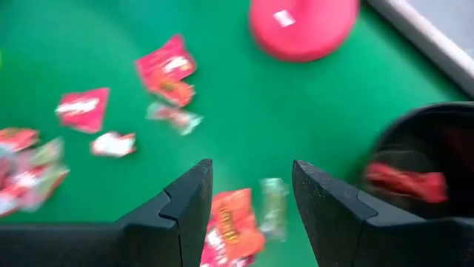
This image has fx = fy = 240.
> What is the distance that the fingertips are from the black cup near <425, 160>? I need it in centimeters. Answer in JSON.
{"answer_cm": 27.1}
